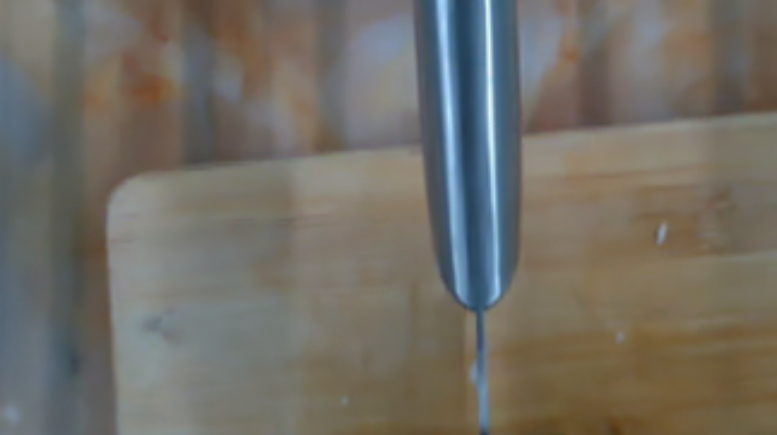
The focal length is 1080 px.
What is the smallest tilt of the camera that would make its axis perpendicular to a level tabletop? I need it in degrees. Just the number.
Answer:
9
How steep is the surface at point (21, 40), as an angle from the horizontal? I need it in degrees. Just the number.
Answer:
0
